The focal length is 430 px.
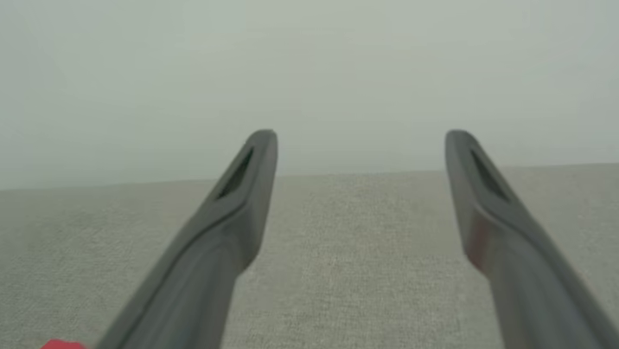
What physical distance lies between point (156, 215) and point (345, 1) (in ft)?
1.201

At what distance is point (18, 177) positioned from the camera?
0.850m

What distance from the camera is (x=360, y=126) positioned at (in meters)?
0.653

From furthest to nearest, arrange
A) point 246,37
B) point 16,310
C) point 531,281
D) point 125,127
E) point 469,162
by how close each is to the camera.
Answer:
point 125,127
point 246,37
point 16,310
point 469,162
point 531,281

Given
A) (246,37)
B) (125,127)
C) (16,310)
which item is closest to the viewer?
(16,310)

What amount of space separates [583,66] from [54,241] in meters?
0.678

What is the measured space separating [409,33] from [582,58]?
24.3 centimetres

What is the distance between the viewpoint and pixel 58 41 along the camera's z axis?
70.1cm

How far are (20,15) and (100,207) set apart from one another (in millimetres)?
406

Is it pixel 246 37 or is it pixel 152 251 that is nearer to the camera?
pixel 152 251

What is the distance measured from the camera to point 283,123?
0.676 meters

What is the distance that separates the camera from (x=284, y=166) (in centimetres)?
71.0

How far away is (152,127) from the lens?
0.735 m

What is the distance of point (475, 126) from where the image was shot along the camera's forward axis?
61.0cm

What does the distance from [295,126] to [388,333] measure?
435 millimetres

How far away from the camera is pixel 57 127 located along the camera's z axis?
77.8 cm

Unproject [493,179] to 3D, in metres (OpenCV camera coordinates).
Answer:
(0.039, 0.001, 0.087)

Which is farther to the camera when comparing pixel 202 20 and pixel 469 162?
pixel 202 20

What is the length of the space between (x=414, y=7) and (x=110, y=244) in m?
0.462

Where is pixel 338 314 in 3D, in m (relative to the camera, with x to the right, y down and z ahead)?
(0.021, 0.096, 0.309)

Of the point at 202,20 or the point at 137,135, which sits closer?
the point at 202,20

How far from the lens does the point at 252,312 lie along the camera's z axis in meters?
0.325

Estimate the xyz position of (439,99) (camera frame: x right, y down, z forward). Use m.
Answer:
(0.191, -0.112, 0.606)
